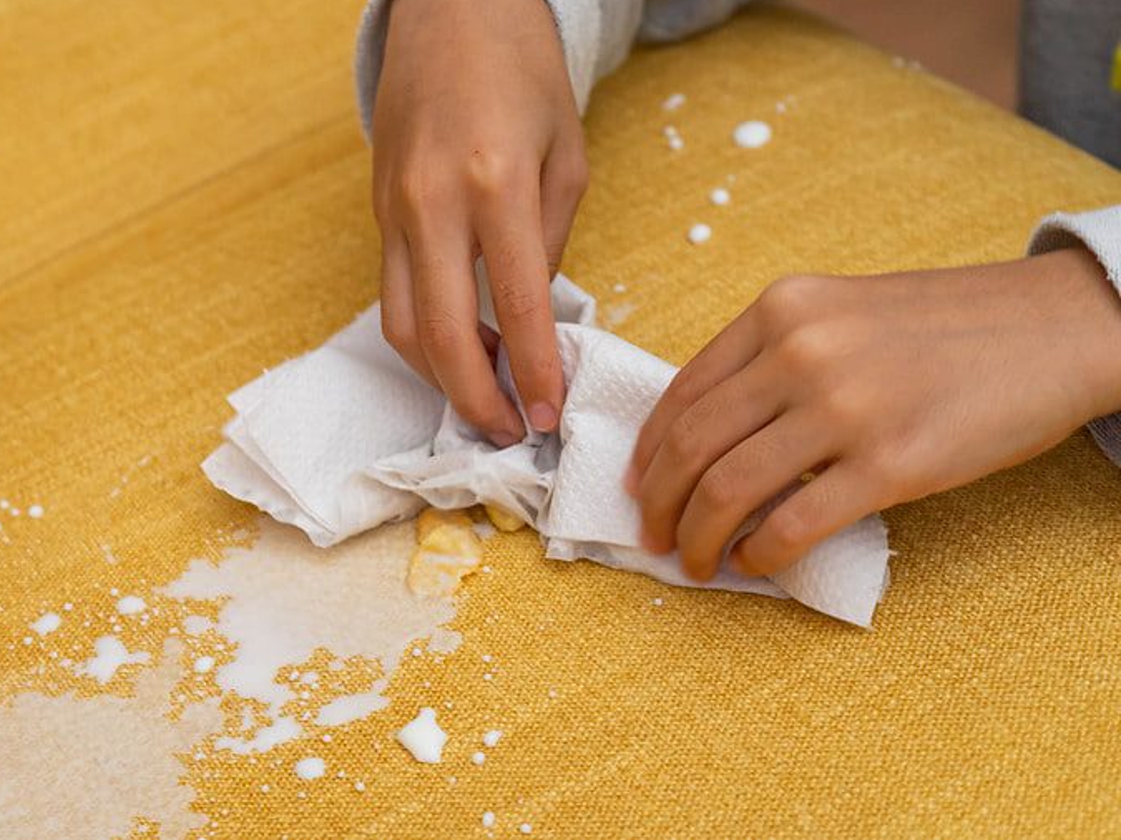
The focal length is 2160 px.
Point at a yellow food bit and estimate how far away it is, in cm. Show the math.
Position in the image: (442, 553)
Edges: (427, 596), (457, 510)
Size in the image = √((457 - 427)² + (596 - 510)²) = 91 px
Physical size ≈ 2.8 cm
Distance = focal length · physical size / size in the image = 2160 · 2.8 / 91 = 66.5 cm
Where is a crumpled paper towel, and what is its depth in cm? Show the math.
Position in the image: (422, 450)
Edges: (233, 405), (886, 540)
Size in the image = √((886 - 233)² + (540 - 405)²) = 667 px
Physical size ≈ 20.8 cm
Distance = focal length · physical size / size in the image = 2160 · 20.8 / 667 = 67.4 cm
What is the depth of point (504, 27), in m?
0.725
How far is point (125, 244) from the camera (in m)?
0.814
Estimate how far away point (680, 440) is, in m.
0.627
